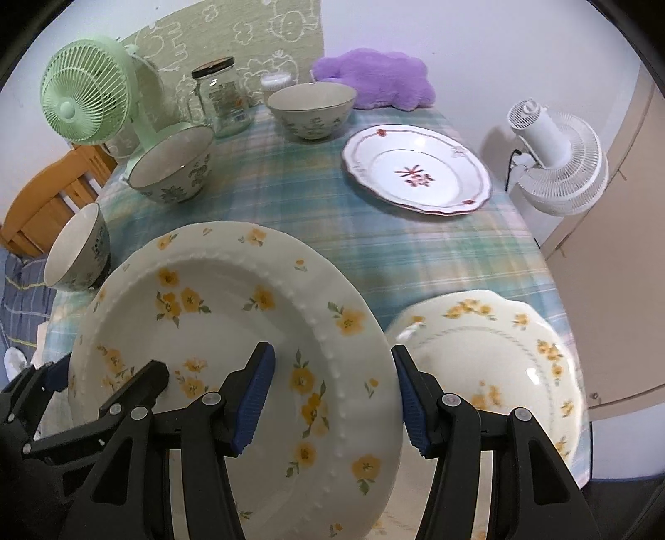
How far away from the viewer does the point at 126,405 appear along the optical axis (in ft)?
0.263

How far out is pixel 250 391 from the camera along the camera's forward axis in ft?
0.271

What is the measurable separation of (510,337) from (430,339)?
75 millimetres

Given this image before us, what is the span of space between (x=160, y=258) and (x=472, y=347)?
0.229 m

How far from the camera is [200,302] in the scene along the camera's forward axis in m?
0.132

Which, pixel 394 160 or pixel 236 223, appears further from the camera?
pixel 394 160

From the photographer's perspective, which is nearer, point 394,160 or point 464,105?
point 394,160

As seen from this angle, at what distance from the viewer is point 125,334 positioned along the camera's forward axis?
0.119 meters

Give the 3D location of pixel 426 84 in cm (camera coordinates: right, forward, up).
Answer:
(17.8, 34.2, 37.1)

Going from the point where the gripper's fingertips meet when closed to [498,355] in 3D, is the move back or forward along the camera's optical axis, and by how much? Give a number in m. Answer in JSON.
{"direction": "forward", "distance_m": 0.044}

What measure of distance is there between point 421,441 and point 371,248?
18.9 centimetres

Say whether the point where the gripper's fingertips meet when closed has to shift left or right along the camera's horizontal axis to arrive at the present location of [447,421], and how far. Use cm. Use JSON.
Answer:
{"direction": "right", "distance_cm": 3.6}

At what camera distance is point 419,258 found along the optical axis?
22.8 cm

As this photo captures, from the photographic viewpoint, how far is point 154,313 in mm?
128

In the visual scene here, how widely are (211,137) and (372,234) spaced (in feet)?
0.734

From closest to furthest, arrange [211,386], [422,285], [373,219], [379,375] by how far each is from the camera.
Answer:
[379,375] → [211,386] → [422,285] → [373,219]

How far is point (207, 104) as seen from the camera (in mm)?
297

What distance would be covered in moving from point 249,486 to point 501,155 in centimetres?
86.2

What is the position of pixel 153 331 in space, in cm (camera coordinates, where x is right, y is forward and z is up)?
(-10.8, 12.8, -2.9)

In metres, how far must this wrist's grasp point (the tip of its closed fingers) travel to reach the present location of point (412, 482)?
0.126

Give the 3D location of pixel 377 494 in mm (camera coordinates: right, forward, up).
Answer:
(18, 75, -82)

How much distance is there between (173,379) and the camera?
0.119 m

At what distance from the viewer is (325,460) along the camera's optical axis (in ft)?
0.283

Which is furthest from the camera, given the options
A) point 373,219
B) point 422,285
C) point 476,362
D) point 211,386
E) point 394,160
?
point 394,160

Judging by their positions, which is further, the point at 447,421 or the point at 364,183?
the point at 364,183

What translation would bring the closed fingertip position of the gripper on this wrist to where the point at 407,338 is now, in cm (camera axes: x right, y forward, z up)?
(5.0, 3.6, 0.0)

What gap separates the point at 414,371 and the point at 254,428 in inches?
2.51
